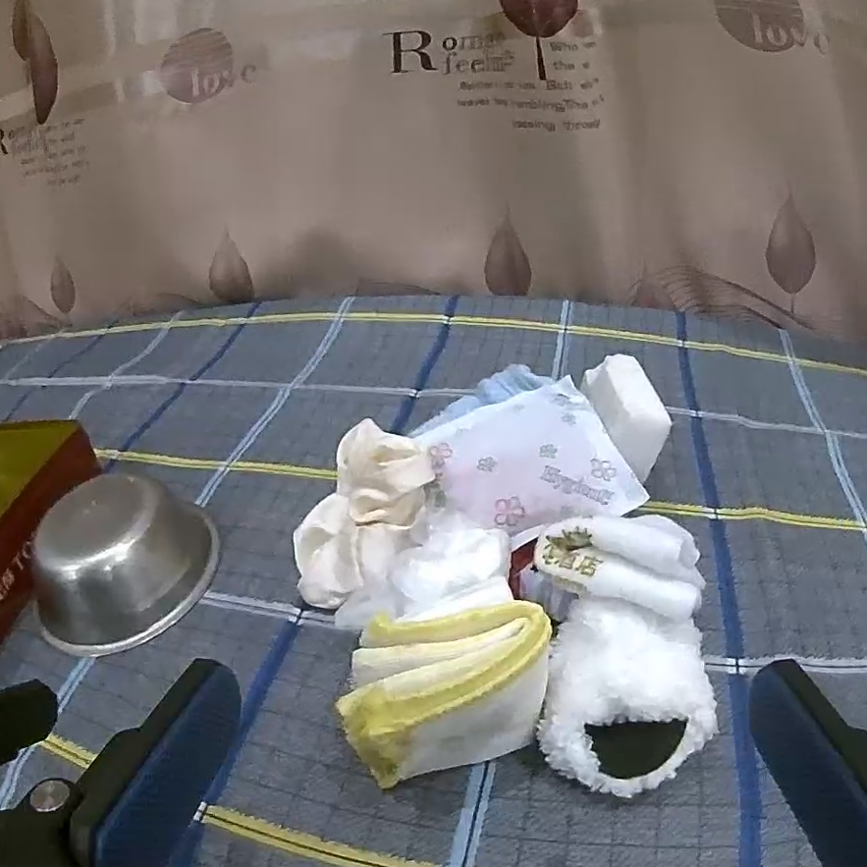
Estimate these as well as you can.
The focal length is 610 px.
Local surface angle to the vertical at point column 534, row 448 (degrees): 69°
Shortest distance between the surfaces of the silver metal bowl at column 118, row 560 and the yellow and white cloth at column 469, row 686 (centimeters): 13.7 centimetres
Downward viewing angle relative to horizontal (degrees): 33°
